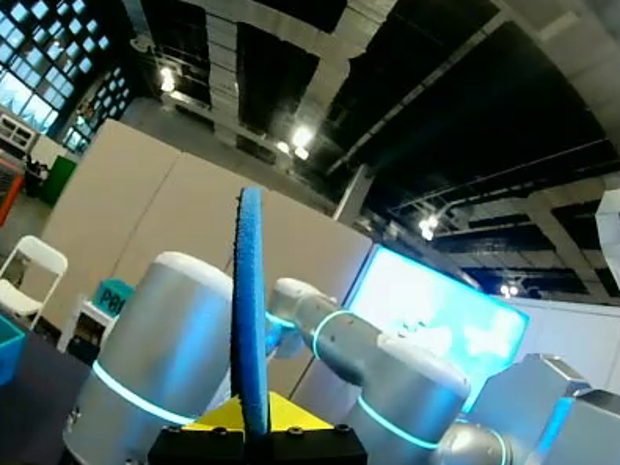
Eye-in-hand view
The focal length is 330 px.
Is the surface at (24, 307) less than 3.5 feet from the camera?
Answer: No.
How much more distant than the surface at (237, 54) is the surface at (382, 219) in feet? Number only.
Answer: 7.6
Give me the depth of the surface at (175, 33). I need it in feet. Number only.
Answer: 18.3
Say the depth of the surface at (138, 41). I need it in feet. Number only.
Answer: 19.2
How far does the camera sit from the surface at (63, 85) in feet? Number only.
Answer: 18.6
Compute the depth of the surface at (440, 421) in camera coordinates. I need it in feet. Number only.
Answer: 1.0
